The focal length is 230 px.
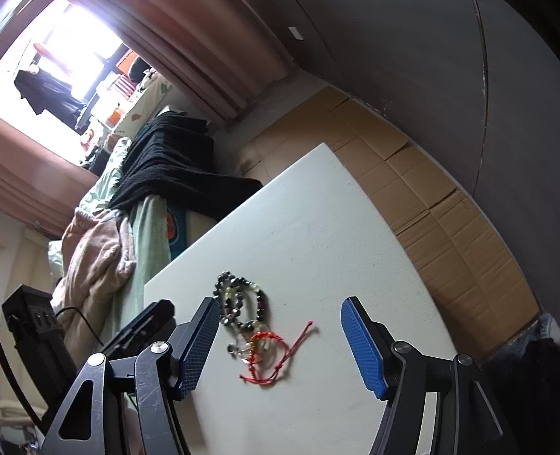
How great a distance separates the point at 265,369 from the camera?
0.206 metres

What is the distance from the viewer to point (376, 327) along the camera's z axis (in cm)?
8.4

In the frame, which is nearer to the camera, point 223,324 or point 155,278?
point 223,324

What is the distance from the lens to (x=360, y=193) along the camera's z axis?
0.750ft

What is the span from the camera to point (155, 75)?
1.120m

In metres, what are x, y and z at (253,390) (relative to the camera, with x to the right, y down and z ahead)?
(-0.028, 0.172, 0.201)

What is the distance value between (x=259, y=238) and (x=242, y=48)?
139.0 centimetres

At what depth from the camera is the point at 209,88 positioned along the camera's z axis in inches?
47.53

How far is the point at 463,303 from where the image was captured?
1.392 feet

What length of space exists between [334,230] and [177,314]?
0.267 meters

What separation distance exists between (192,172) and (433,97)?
2.628 feet

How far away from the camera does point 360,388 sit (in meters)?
0.150

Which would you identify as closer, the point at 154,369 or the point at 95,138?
the point at 154,369

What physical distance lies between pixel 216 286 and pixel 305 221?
143 mm

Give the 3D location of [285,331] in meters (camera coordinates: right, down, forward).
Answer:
(0.006, 0.103, 0.215)

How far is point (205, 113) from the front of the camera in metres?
1.334

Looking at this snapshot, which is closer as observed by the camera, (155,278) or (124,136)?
(155,278)
